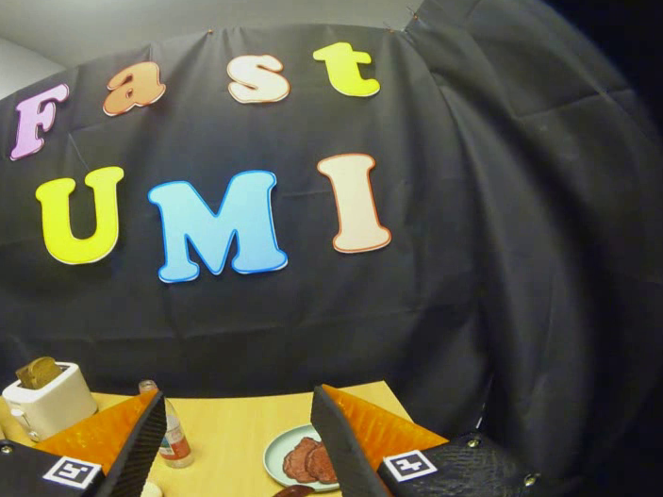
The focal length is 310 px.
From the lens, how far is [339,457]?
94 millimetres

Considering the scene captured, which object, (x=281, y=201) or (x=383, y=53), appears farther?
(x=383, y=53)

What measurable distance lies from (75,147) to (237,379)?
0.957 metres

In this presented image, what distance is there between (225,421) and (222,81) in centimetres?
107.3

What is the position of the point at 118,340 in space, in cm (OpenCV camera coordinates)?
(-59.0, 30.4, 66.8)

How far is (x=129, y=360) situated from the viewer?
0.675 metres

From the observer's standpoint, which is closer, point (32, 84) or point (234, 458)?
point (234, 458)

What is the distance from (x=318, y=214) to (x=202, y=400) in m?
0.634

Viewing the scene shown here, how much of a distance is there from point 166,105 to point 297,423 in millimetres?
1036

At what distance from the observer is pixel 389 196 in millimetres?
856

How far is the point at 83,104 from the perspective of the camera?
2.117 ft

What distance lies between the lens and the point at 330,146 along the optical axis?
83.5 centimetres

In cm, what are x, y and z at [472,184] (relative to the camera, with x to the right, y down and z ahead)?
(45.2, -22.0, 84.8)

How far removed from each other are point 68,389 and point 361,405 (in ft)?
2.250

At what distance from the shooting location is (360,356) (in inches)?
31.89

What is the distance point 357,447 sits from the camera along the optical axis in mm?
87

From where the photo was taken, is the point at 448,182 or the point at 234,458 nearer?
the point at 234,458

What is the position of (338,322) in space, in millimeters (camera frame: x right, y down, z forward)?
(25, 223, 804)

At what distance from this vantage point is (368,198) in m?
0.843

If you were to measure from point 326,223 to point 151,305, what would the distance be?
1.780ft

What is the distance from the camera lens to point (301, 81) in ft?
2.745
